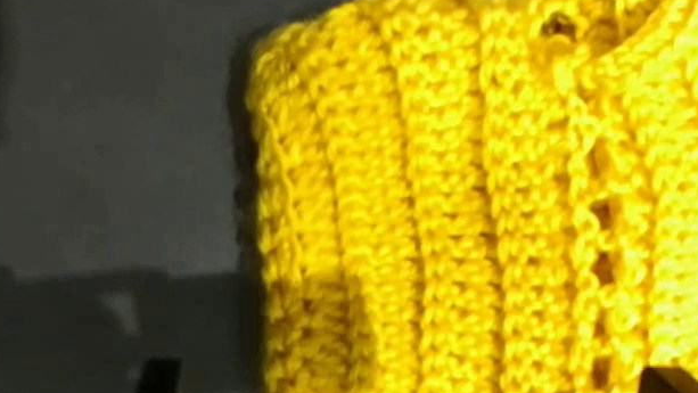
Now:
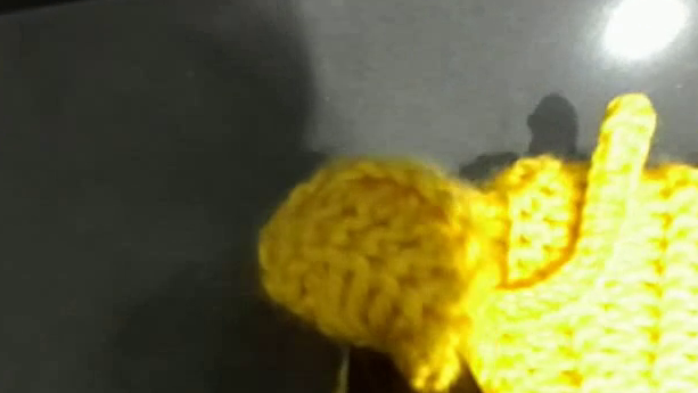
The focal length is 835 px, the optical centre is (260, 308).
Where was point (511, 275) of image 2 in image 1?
[633, 46]
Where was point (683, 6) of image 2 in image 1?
out of view
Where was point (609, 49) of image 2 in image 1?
out of view
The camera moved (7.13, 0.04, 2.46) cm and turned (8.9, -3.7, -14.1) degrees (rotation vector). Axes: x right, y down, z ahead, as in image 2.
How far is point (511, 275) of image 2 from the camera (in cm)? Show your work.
Match in image 1: (633, 46)
Lens distortion: small
Corrected for the turn = (633, 46) rotated by (-8.9, 3.7, 14.1) degrees = (726, 280)
Parallax in x = 726 - 511 = 215 px
Pixels from centre = 726 - 260 = 466 px
Depth = (focal length × move right - pixels from centre × move ahead) / parallax = (835 × 7.13 - 466 × 2.46) / 215 = (5953.55 - 1146.36) / 215 = 4807.19 / 215 = 22.4 cm
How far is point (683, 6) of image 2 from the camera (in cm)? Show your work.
Match in image 1: out of view, so can't triangulate
Depth by eye ≈ 24.9 cm
